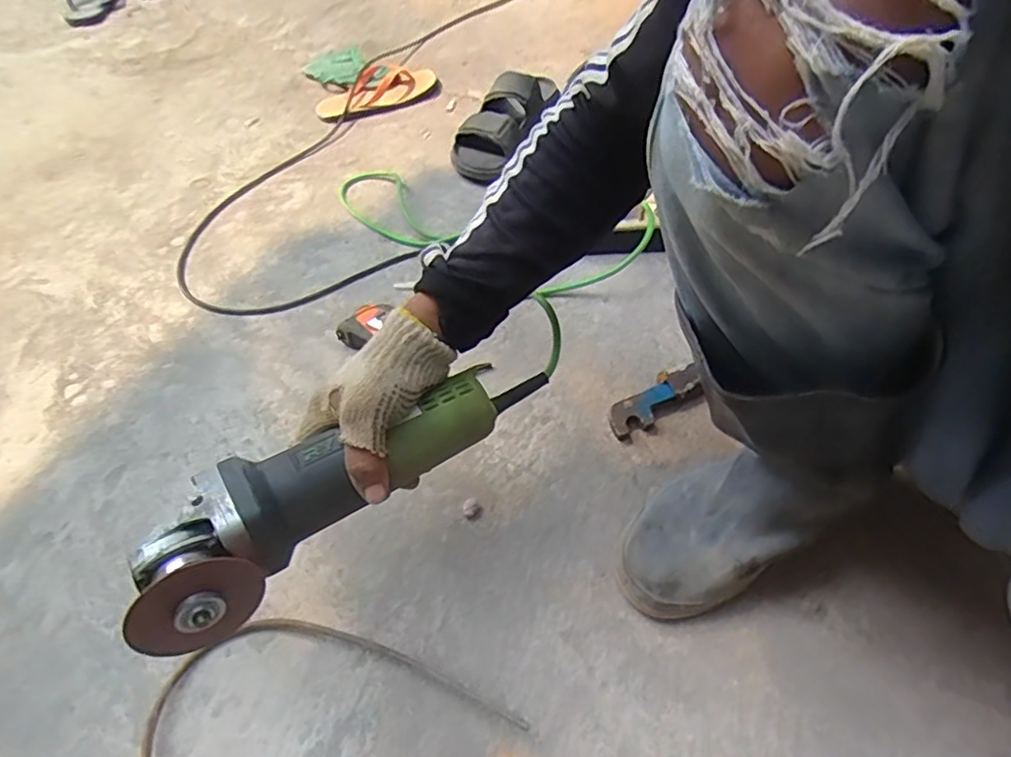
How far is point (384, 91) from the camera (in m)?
1.05
